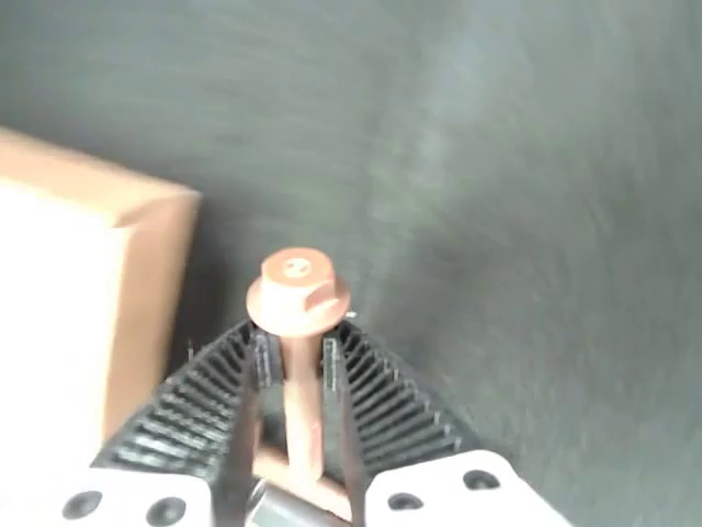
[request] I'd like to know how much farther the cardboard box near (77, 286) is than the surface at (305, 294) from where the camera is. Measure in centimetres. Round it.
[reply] 8
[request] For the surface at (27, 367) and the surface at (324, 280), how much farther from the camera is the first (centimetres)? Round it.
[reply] 10
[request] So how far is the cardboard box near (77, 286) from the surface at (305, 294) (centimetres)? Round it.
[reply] 13
